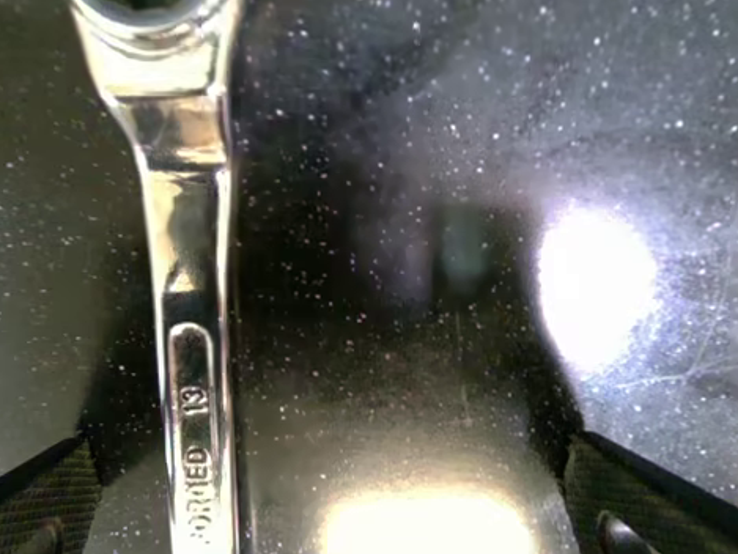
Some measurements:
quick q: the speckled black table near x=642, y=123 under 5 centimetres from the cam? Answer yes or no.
No
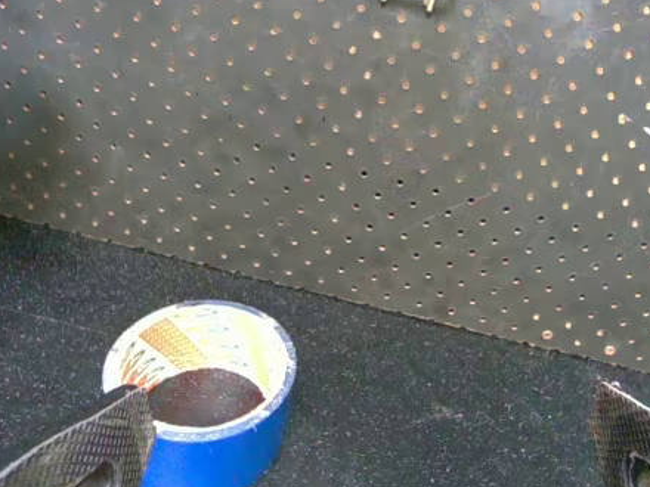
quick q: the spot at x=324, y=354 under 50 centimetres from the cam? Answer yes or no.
Yes
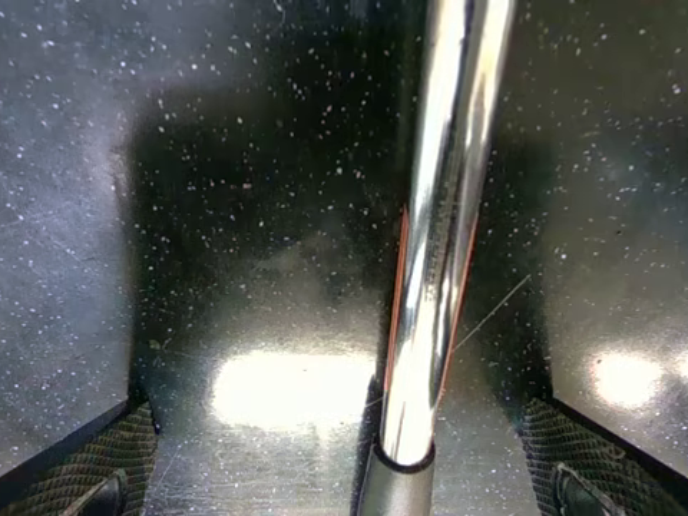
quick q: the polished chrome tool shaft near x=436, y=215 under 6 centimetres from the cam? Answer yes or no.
No
